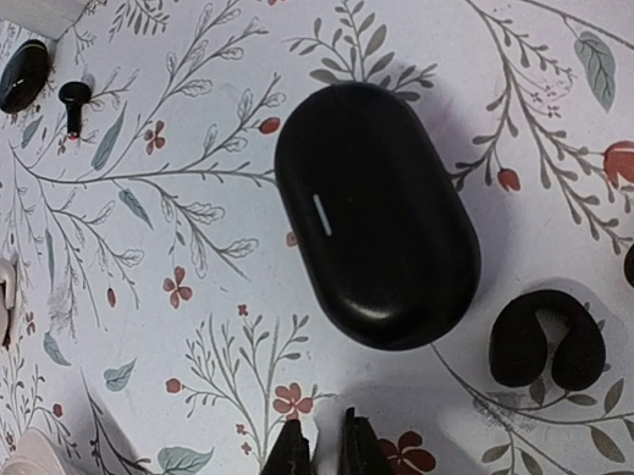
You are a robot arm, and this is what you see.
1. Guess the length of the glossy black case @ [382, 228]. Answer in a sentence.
In the real world, the longest dimension of the glossy black case @ [382, 228] is about 6.3 centimetres.
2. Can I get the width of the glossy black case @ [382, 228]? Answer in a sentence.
To grasp the glossy black case @ [382, 228], the gripper must open about 3.7 centimetres.
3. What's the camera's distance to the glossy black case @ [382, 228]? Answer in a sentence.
From the viewpoint of this photo, the glossy black case @ [382, 228] is 8.6 centimetres away.
